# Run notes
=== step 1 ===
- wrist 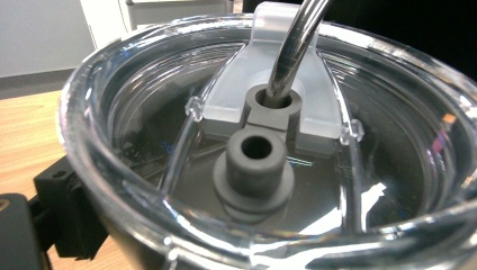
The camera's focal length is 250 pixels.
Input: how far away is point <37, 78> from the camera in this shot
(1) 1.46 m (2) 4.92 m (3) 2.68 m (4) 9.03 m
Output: 1
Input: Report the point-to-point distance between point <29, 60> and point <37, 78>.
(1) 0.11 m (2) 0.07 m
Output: 1
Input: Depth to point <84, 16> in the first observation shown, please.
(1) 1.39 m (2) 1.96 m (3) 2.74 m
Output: 1
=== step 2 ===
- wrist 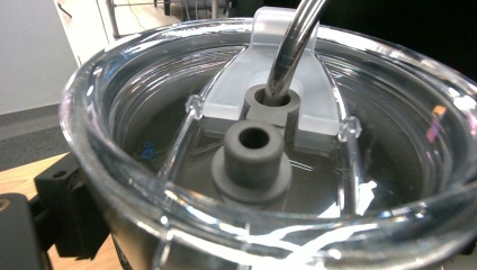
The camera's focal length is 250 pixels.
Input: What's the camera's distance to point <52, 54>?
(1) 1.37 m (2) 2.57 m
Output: 1
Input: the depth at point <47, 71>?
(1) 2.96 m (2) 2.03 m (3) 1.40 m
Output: 3
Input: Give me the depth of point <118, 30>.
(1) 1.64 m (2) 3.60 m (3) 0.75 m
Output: 1
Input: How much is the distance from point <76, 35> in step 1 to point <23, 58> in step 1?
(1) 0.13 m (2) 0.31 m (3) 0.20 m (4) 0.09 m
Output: 2
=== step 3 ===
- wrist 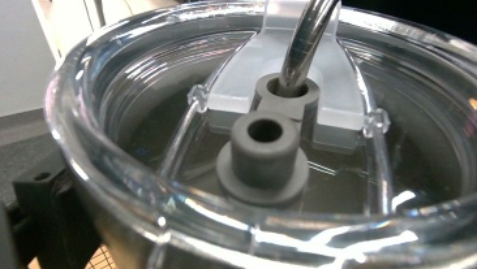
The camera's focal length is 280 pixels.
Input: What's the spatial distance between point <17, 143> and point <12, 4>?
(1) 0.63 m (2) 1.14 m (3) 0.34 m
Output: 1
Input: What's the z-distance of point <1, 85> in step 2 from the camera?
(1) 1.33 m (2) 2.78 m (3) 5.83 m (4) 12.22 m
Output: 1
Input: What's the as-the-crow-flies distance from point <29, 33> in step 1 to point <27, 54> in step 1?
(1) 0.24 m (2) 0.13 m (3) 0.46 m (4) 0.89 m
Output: 2
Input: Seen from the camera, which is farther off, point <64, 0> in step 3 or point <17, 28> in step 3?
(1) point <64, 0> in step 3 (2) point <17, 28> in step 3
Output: 1
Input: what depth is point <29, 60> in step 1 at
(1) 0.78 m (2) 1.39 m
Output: 2
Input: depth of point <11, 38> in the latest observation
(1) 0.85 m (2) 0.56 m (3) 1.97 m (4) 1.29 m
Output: 4
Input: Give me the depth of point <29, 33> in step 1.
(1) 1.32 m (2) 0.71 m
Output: 1
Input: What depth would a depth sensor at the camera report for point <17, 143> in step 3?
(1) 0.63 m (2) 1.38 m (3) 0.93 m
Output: 2
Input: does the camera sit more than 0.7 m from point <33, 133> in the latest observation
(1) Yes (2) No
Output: 1
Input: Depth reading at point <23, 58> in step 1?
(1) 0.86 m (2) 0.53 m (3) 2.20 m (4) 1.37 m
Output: 4
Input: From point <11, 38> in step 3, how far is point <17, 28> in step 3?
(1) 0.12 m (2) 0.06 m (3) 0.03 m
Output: 2
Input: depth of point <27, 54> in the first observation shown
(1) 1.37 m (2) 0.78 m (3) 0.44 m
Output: 1
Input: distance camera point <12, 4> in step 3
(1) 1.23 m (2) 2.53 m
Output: 1
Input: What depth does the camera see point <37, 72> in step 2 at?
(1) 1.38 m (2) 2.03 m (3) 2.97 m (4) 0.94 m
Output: 1
